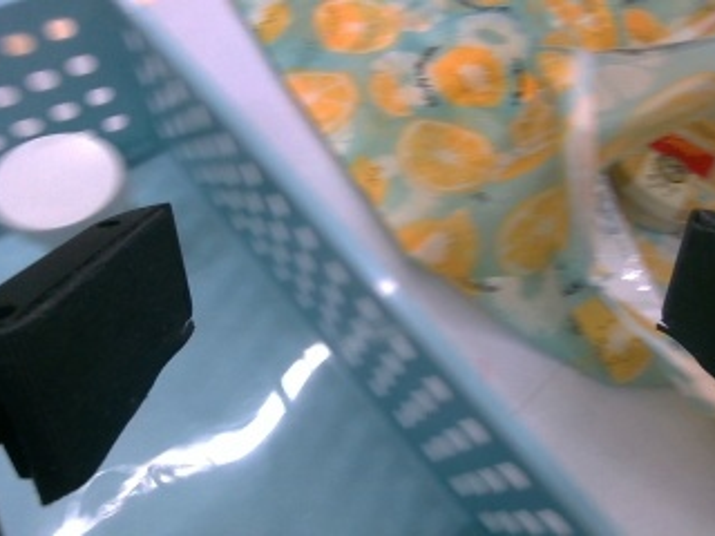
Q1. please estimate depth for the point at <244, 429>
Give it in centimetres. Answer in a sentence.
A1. Seen from the camera, the point at <244, 429> lies at a depth of 19.0 centimetres.

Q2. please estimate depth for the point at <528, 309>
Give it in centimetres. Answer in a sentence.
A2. Seen from the camera, the point at <528, 309> lies at a depth of 20.7 centimetres.

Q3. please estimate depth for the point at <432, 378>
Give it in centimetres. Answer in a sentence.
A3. Seen from the camera, the point at <432, 378> lies at a depth of 13.3 centimetres.

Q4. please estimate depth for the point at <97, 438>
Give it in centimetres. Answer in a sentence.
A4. Seen from the camera, the point at <97, 438> lies at a depth of 6.9 centimetres.

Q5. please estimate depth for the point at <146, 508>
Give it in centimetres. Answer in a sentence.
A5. Seen from the camera, the point at <146, 508> lies at a depth of 17.7 centimetres.

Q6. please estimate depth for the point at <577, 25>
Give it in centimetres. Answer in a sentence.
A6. Seen from the camera, the point at <577, 25> lies at a depth of 29.0 centimetres.

